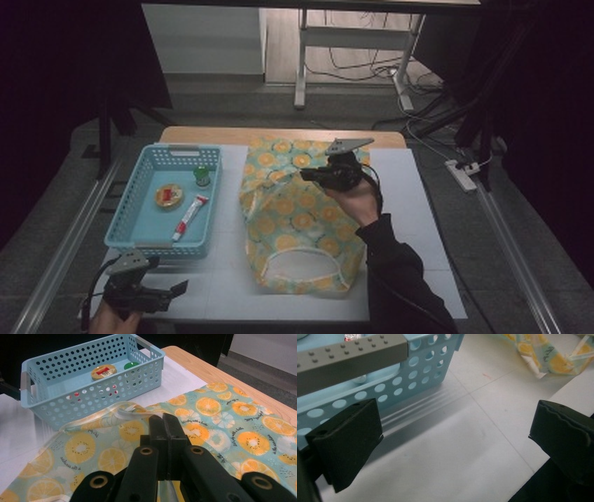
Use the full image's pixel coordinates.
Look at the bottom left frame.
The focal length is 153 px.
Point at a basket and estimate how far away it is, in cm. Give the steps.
Pixel: (87, 394)
Opposite edges: (21, 401), (163, 359)
Span in pixels = √((163 − 21)² + (401 − 359)²) = 148 px
Actual span ≈ 28.4 cm
Distance = focal length × actual span / span in pixels = 153 × 28.4 / 148 = 29.4 cm
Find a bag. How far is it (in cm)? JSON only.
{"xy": [217, 421], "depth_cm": 29.6}
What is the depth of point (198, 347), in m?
1.350
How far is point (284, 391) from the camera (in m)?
1.228
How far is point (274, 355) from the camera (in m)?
1.301
